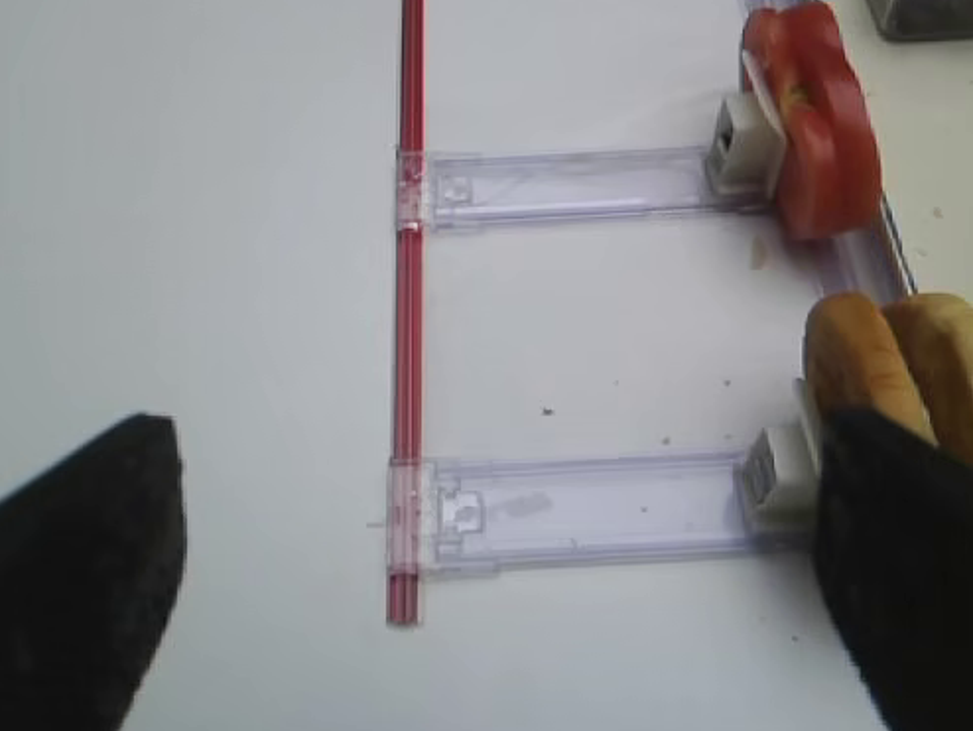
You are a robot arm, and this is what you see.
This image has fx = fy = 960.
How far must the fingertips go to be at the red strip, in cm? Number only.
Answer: 23.5
